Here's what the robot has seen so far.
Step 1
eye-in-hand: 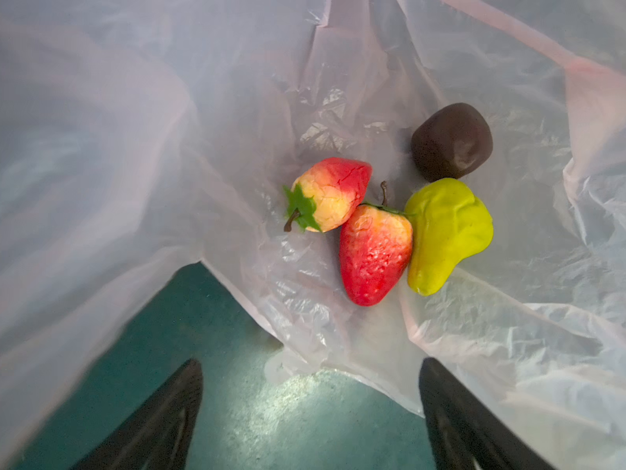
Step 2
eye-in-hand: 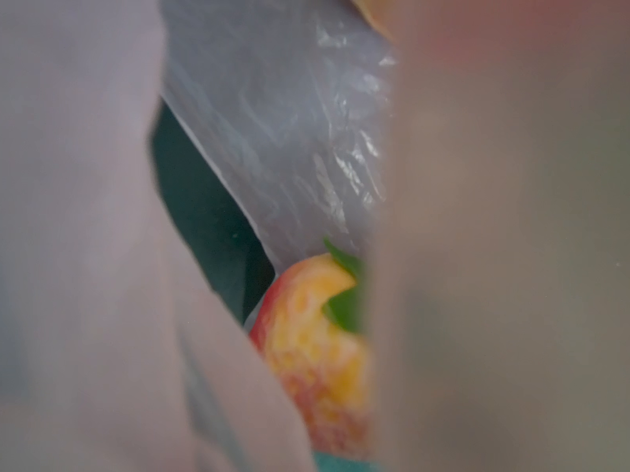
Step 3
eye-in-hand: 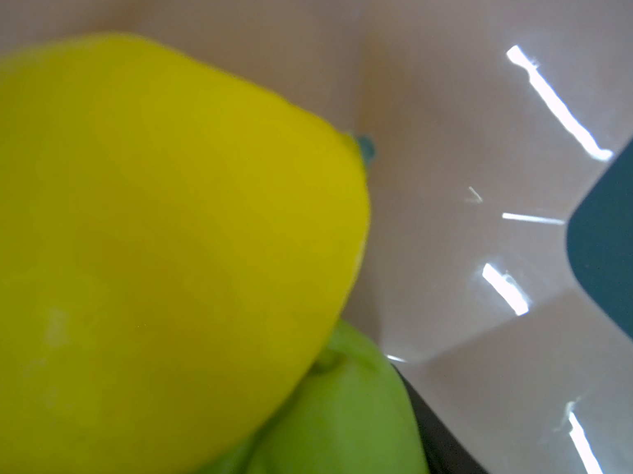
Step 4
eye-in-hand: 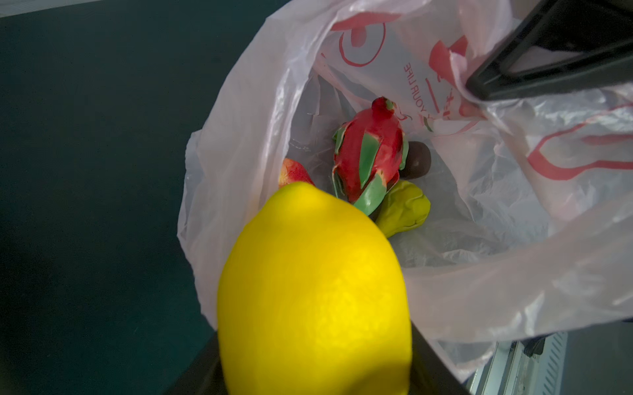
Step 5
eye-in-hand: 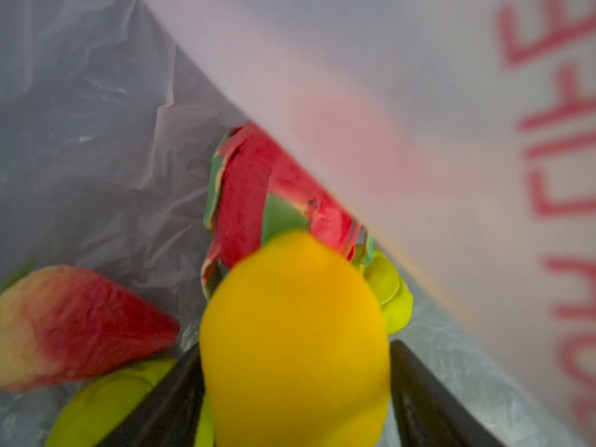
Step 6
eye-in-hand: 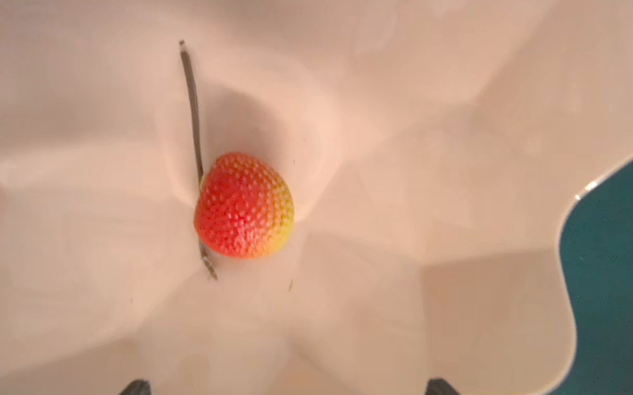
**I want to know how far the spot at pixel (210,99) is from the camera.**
~146 mm

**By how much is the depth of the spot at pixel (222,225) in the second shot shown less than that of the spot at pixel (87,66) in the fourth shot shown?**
198 mm

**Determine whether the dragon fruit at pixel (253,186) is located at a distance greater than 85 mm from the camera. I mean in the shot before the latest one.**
yes

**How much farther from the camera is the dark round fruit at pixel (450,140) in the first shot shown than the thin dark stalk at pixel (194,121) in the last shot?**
73 mm

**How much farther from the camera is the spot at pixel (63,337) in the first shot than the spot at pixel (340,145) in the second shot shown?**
97 mm

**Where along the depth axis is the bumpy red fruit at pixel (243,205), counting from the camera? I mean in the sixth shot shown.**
~134 mm

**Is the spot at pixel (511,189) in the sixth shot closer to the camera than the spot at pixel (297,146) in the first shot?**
yes

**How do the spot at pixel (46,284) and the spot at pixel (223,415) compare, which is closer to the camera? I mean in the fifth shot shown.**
the spot at pixel (223,415)

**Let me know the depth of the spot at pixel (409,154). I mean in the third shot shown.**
~81 mm

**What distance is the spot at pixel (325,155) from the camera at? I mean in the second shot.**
~80 mm

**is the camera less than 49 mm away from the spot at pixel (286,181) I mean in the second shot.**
no

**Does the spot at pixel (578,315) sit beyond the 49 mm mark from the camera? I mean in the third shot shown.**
yes

